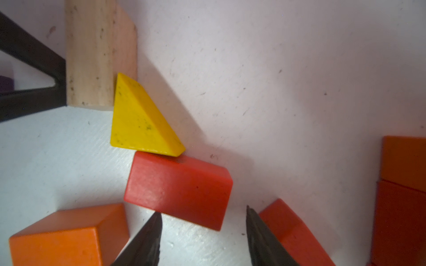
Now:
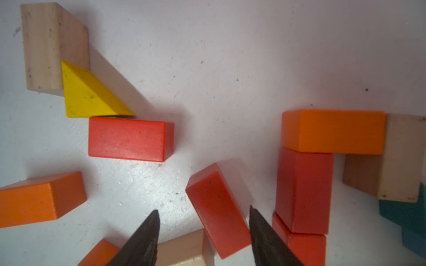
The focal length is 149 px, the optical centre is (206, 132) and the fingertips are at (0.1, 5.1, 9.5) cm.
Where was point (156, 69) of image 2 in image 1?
[221, 79]
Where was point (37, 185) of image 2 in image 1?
[79, 229]
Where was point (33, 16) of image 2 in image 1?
[80, 10]
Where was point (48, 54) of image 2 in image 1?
[97, 60]
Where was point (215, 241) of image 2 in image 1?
out of view
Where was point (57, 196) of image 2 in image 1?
[102, 244]
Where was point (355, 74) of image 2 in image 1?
out of view
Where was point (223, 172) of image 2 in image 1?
[304, 209]
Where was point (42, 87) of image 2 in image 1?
[87, 103]
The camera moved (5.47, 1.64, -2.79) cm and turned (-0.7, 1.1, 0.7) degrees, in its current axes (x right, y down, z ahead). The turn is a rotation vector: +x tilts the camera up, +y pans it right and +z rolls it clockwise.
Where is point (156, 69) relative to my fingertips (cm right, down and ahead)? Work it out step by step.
In image 1: (221, 79)
Lens distortion: small
With the camera's turn undone = (221, 79) rotated by (0.7, -1.1, -0.7) degrees = (218, 77)
Shift in x = 218 - 156 = 62 px
Pixels from centre = 218 - 206 = 12 px
Depth = (focal length × move right - pixels from centre × move ahead) / shift = (149 × 5.47 - 12 × (-2.79)) / 62 = (815.03 - (-33.48)) / 62 = 848.51 / 62 = 13.7 cm
Right of the camera ≈ -4.6 cm
Down from the camera ≈ -5.4 cm
Offset = (right, down, depth) - fingertips = (-4.6, -5.4, 13.7) - (0.1, 5.1, 9.5) = (-4.7, -10.5, 4.2) cm
Is that point where the fingertips would close? no
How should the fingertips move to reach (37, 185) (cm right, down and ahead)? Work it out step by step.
In image 1: (79, 229)
Lens distortion: small
With the camera's turn undone = (79, 229) rotated by (0.7, -1.1, -0.7) degrees = (76, 230)
Shift in y = 230 - 185 = 45 px
Pixels from centre = 230 - 132 = 98 px
Depth = (focal length × move down - pixels from centre × move ahead) / shift = (149 × 1.64 - 98 × (-2.79)) / 45 = (244.36 - (-273.42)) / 45 = 517.78 / 45 = 11.5 cm
Right of the camera ≈ -13.1 cm
Down from the camera ≈ 3.8 cm
Offset = (right, down, depth) - fingertips = (-13.1, 3.8, 11.5) - (0.1, 5.1, 9.5) = (-13.2, -1.3, 2.0) cm
Is that point where the fingertips would close? no
